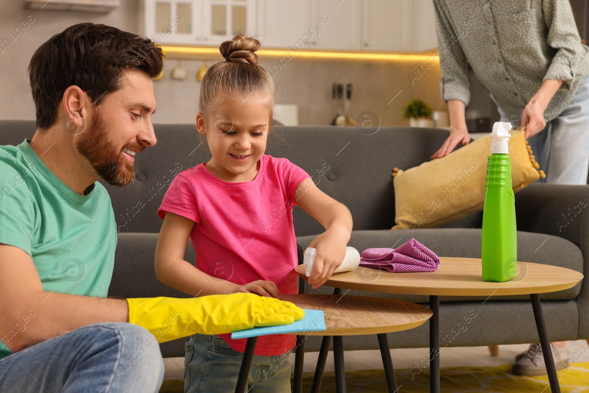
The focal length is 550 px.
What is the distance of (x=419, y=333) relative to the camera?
157 cm

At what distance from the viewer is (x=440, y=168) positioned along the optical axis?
199 cm

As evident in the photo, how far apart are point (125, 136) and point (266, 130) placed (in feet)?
0.87

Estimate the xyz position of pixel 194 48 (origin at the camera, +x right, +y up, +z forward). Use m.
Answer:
(-0.75, 1.12, 4.12)

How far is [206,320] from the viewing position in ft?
2.26

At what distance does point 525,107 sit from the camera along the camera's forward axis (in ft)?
6.15

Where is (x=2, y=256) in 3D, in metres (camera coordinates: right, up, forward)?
(-0.38, -0.08, 0.71)

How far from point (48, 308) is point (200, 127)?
509 mm

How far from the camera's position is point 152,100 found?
3.17 ft

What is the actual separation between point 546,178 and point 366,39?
258 cm

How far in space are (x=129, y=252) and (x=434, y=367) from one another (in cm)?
86

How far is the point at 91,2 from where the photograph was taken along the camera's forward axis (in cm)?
383

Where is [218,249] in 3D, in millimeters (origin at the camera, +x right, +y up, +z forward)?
(-146, -102, 1055)

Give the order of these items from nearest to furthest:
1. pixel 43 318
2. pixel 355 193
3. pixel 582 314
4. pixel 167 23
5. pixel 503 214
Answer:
pixel 43 318 < pixel 503 214 < pixel 582 314 < pixel 355 193 < pixel 167 23

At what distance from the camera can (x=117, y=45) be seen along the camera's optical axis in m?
0.93

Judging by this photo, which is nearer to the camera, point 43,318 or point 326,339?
point 43,318

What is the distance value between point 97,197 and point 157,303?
0.34 metres

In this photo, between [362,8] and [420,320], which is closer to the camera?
[420,320]

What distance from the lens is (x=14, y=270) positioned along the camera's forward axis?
0.70 metres

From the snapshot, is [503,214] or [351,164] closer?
[503,214]

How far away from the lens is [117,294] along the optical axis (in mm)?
1423

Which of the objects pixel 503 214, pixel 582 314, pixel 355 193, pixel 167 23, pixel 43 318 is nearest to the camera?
pixel 43 318

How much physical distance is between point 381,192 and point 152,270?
3.40ft
